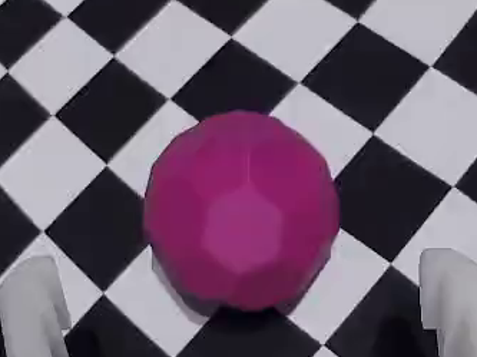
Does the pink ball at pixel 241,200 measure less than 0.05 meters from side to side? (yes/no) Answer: yes
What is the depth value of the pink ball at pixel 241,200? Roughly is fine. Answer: 12 centimeters
